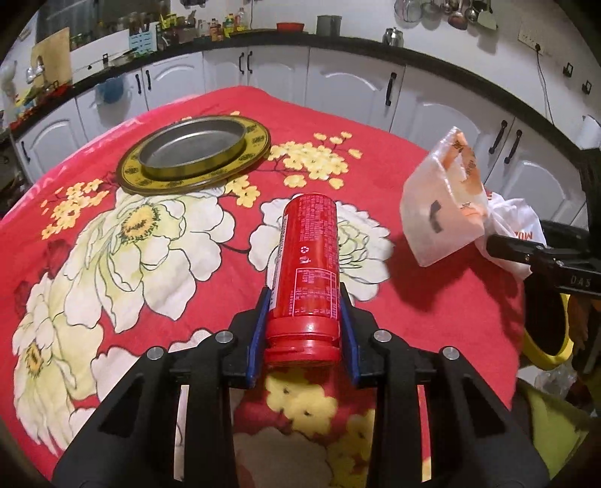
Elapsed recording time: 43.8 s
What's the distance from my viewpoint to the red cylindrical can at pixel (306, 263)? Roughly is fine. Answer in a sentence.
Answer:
The distance between the lens and the red cylindrical can at pixel (306, 263) is 4 inches.
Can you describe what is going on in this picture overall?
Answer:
A black gripper holds a red cylindrical container over a table in a kitchen. A round metal tray or plate with a patterned rim sits toward the back of the table, and a second gripper on the right holds a crumpled, mostly white plastic bag. White cabinets with a dark countertop curve around the background.
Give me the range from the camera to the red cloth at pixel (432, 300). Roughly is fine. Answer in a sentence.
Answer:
The range from the camera to the red cloth at pixel (432, 300) is 6 inches.
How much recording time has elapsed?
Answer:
43.8 s
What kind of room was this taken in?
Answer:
A kitchen
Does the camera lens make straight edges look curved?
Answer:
Yes, the wide-angle view visibly bends the counter and cabinets.
